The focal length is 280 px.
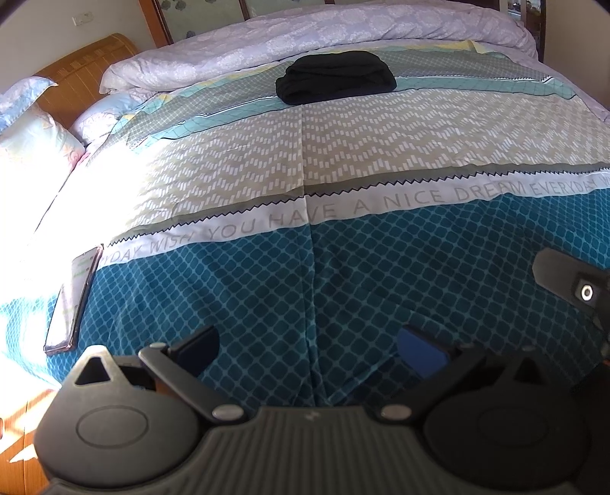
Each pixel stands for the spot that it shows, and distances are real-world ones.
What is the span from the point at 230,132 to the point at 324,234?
1.064 ft

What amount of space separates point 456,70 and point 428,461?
29.02 inches

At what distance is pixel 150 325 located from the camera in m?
0.23

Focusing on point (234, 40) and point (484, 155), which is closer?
point (484, 155)

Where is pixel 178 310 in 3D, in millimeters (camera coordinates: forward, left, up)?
(230, 118, -42)

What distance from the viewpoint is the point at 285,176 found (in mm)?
328

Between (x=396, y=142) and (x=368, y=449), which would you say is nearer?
(x=368, y=449)

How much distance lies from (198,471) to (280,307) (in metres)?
0.17

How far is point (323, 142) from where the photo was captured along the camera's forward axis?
0.36m

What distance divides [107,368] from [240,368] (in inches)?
5.03

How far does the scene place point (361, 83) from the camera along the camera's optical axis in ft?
1.46

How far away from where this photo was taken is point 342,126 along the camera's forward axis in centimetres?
38.4

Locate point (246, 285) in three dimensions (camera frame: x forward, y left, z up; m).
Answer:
(0.233, 0.055, -0.018)

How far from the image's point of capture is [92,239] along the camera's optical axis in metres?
0.35

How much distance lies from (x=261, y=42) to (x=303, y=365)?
108.7 centimetres

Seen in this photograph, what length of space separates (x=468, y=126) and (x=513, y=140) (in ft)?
0.24

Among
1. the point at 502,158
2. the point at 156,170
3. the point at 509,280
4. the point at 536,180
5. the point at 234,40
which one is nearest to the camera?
the point at 509,280

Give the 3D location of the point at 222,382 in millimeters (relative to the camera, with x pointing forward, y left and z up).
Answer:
(182, 63, -84)

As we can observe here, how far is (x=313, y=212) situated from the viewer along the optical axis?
27.4 centimetres

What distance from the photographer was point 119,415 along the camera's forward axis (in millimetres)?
48

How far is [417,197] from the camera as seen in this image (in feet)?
0.86

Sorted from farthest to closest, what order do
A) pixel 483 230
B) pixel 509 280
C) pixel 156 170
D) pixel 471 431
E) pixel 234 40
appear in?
1. pixel 234 40
2. pixel 156 170
3. pixel 483 230
4. pixel 509 280
5. pixel 471 431

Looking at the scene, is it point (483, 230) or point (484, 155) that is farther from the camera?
point (484, 155)
